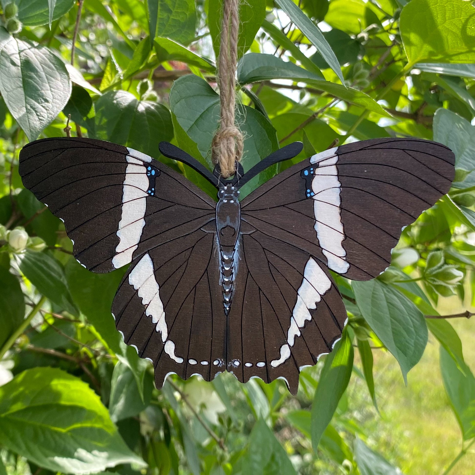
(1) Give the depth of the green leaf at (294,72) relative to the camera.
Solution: roughly 17.4 cm
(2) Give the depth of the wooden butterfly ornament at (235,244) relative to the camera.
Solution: roughly 15.8 cm
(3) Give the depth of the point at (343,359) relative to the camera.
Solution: roughly 19.7 cm
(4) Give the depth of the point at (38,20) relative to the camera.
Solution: roughly 19.2 cm
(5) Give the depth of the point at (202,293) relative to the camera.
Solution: roughly 16.4 cm
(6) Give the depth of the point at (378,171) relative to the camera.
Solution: roughly 15.5 cm
